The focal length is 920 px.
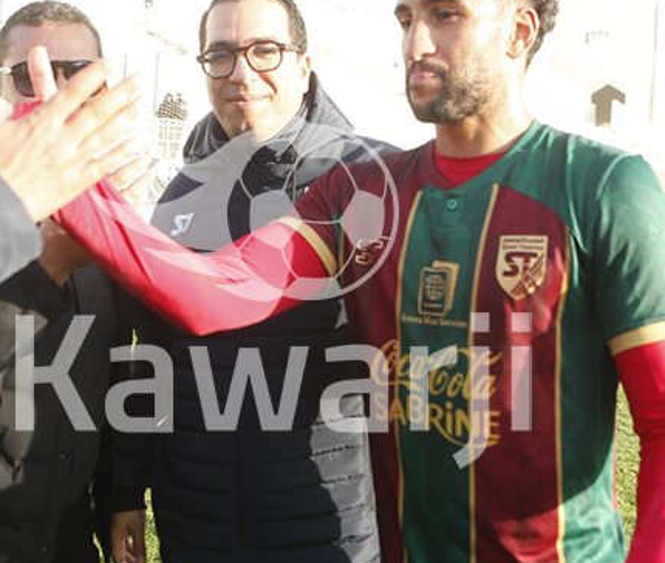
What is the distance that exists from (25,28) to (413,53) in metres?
1.11

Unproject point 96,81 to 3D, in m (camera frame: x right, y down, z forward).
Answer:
(-0.37, -0.32, 1.44)

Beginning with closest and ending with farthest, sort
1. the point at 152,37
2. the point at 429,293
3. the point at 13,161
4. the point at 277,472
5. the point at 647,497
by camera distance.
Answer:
the point at 13,161 < the point at 647,497 < the point at 429,293 < the point at 277,472 < the point at 152,37

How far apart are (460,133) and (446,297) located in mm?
389

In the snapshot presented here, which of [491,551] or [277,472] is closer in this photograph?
[491,551]

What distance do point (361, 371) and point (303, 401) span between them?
0.70ft

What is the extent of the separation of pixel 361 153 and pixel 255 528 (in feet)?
3.51

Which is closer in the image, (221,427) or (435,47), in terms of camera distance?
(435,47)

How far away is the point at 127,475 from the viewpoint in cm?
266

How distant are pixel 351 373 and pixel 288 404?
0.63ft

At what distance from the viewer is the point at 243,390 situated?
2461 millimetres

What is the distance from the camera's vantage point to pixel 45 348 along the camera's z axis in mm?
2165

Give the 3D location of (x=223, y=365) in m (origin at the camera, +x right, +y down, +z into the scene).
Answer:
(-0.30, 0.23, 2.50)

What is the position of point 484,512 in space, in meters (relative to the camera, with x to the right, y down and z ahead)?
(0.32, 0.49, 1.95)

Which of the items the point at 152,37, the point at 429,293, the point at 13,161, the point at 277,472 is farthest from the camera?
the point at 152,37

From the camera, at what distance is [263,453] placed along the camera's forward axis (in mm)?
2457

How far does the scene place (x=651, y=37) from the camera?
6314 centimetres

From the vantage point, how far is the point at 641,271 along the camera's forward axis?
176cm

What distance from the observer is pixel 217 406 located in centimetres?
250

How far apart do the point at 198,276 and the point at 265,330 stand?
20.0 inches

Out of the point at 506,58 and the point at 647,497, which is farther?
the point at 506,58

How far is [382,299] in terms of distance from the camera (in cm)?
212

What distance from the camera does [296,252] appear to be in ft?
7.37
